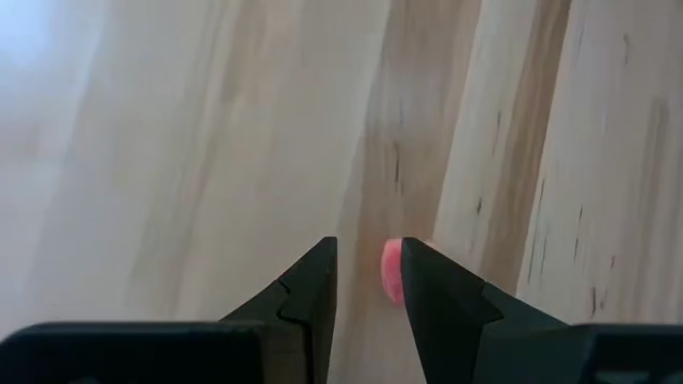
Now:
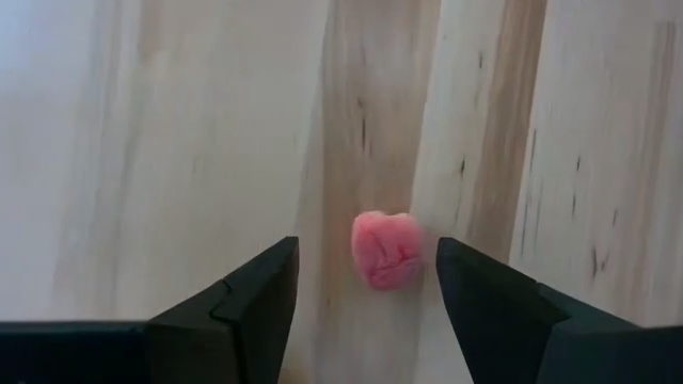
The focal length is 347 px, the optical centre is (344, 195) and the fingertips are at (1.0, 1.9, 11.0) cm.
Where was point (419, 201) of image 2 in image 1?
[440, 232]
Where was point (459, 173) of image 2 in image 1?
[476, 212]
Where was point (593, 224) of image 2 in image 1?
[593, 266]
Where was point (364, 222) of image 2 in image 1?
[394, 246]
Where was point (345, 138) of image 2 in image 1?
[381, 174]
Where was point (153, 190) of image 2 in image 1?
[220, 206]
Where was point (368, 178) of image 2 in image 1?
[398, 210]
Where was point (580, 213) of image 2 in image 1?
[581, 256]
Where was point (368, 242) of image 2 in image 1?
[395, 264]
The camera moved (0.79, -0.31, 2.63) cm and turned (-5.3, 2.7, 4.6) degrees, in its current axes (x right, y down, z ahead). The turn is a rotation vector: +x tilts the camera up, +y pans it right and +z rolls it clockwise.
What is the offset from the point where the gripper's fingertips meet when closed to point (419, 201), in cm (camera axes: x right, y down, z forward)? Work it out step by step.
Same point in image 1: (440, 232)
Lens distortion: small
With the camera's turn undone = (440, 232) rotated by (5.3, -2.7, -4.6) degrees = (424, 193)
Disparity in y = 193 − 201 = -8 px, too small to triangulate
Estimated depth ≈ 13.7 cm
Right of the camera = (x − centre x) × depth ÷ focal length = (419 − 344) × 13.7 ÷ 347 = 3.0 cm
Down from the camera = (y − centre y) × depth ÷ focal length = (201 − 195) × 13.7 ÷ 347 = 0.2 cm
From the fingertips = (right, down, depth) − fingertips = (3.0, 0.2, 13.7) − (1.0, 1.9, 11.0) = (2.0, -1.7, 2.7) cm
Is that point where the fingertips would close? no
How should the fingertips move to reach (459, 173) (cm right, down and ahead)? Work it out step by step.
Same point in image 1: (476, 212)
Lens distortion: small
With the camera's turn undone = (476, 212) rotated by (5.3, -2.7, -4.6) degrees = (457, 170)
Disparity in y = 170 − 173 = -3 px, too small to triangulate
Estimated depth ≈ 13.8 cm
Right of the camera = (x − centre x) × depth ÷ focal length = (459 − 344) × 13.8 ÷ 347 = 4.6 cm
Down from the camera = (y − centre y) × depth ÷ focal length = (173 − 195) × 13.8 ÷ 347 = -0.9 cm
From the fingertips = (right, down, depth) − fingertips = (4.6, -0.9, 13.8) − (1.0, 1.9, 11.0) = (3.6, -2.8, 2.8) cm
Is that point where the fingertips would close? no
